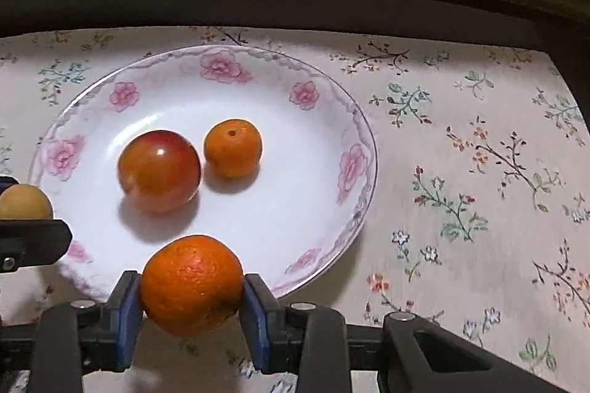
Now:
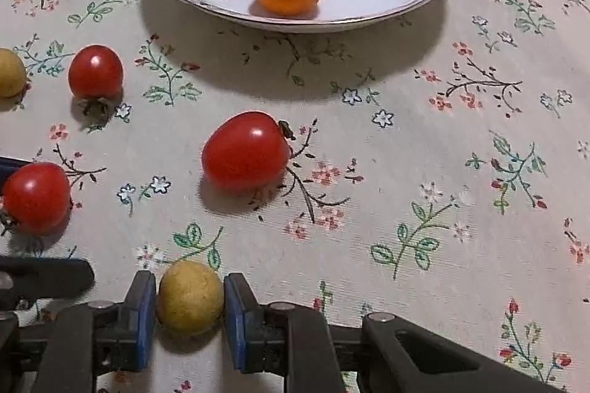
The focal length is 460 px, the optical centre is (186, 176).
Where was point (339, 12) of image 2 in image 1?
hidden
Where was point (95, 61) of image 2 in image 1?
out of view
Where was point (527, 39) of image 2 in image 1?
[454, 250]
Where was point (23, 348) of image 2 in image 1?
on the gripper
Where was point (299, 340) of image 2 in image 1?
on the gripper
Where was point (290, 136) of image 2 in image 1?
out of view
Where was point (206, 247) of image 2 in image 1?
out of view
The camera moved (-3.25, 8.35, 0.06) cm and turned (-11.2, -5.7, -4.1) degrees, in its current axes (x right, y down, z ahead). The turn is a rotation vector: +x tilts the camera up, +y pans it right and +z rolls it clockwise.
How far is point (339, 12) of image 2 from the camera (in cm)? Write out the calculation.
In image 1: hidden, so can't triangulate
Depth by eye ~ 21.3 cm
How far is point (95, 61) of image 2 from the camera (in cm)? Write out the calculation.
In image 1: out of view, so can't triangulate
Depth by eye ~ 20.3 cm
